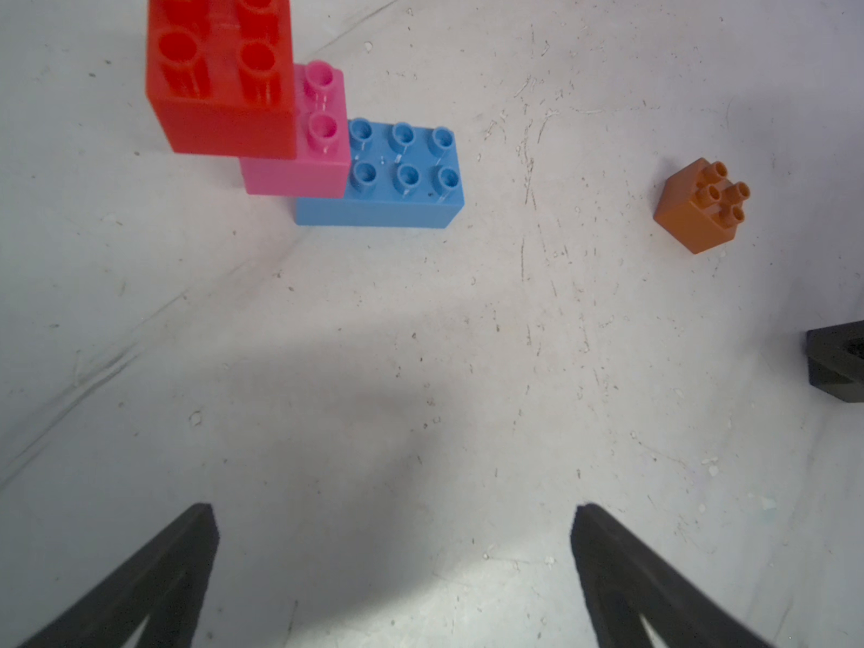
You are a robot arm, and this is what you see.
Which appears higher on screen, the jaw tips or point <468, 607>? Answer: The jaw tips.
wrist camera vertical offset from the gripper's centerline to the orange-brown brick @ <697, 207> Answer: 53 mm up.
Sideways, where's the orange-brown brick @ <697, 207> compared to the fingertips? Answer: 150 mm to the right.
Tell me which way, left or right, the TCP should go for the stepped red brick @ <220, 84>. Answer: Left.
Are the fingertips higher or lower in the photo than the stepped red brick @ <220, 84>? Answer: Lower.
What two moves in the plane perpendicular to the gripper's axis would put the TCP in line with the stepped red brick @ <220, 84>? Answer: 41 mm to the left; 95 mm up.
